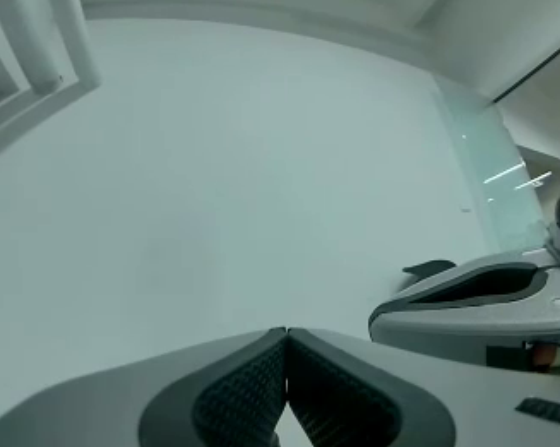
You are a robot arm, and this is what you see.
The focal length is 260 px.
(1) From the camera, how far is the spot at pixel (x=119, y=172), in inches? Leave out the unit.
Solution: 31.8
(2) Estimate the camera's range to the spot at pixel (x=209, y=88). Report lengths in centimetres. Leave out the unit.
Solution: 101.1
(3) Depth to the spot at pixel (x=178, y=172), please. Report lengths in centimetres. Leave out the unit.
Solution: 87.3
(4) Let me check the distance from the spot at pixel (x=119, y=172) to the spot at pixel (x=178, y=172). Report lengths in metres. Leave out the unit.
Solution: 0.214
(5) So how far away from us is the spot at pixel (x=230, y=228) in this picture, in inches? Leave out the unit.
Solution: 34.4
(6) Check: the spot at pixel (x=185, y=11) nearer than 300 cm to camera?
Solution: yes
